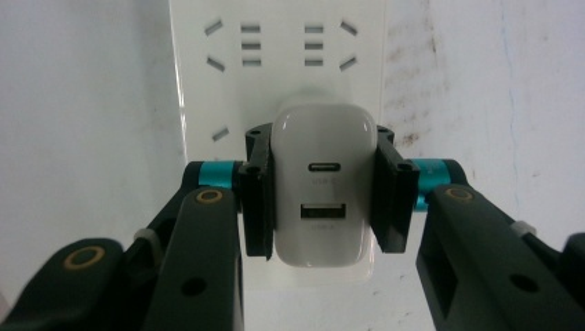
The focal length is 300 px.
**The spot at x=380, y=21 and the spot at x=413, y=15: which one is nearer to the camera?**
the spot at x=380, y=21

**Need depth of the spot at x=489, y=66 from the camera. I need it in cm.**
roughly 16.0 centimeters

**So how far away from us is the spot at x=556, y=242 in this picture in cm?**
roughly 18.8 centimeters

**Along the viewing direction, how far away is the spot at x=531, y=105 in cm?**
roughly 16.7 centimeters

